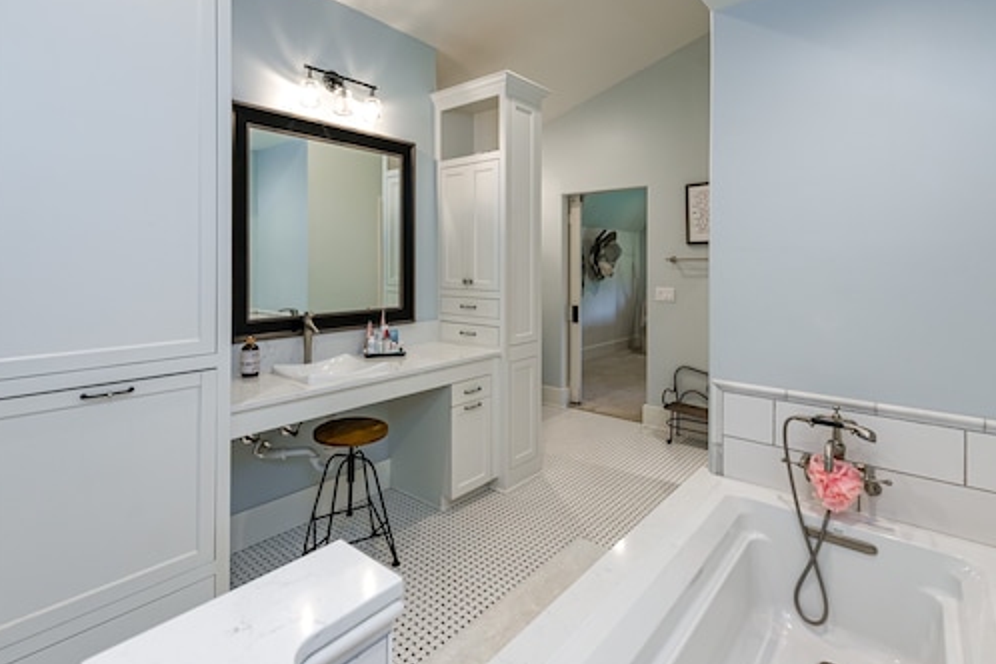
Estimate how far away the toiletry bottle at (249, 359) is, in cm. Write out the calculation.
Edge pixels: (250, 336), (250, 378)
Actual span: about 18.5 cm
Span in pixels = 378 - 336 = 42 px
Focal length: about 510 px
Distance from the camera = focal length * actual span / span in pixels = 510 * 18.5 / 42 = 224.6 cm
